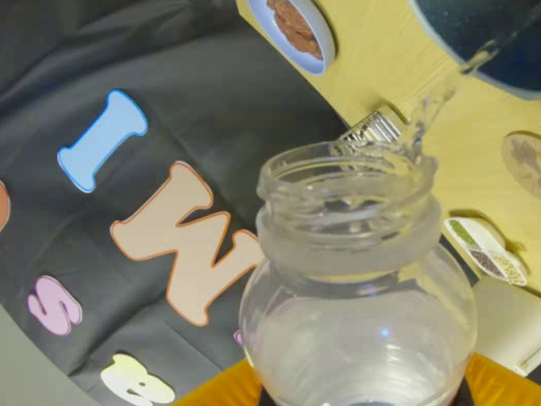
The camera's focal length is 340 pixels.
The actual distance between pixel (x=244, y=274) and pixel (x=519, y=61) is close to 0.794 m.
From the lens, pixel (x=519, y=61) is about 0.090 m away.
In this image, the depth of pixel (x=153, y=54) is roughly 0.781 m.
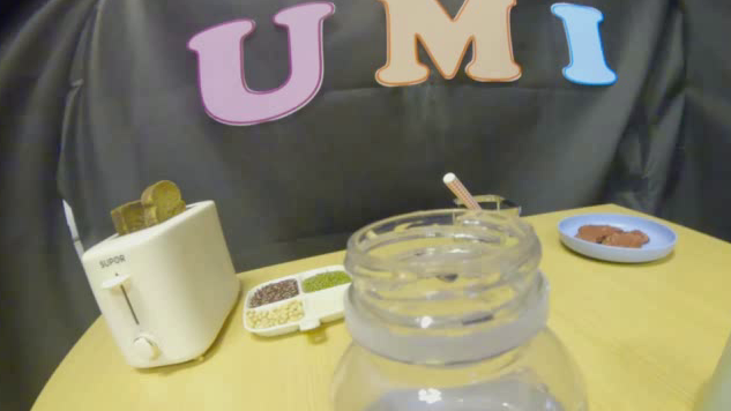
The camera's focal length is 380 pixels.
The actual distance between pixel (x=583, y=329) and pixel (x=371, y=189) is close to 0.570 m.
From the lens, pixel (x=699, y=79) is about 0.741 m away.
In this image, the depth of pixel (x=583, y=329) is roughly 0.296 m.
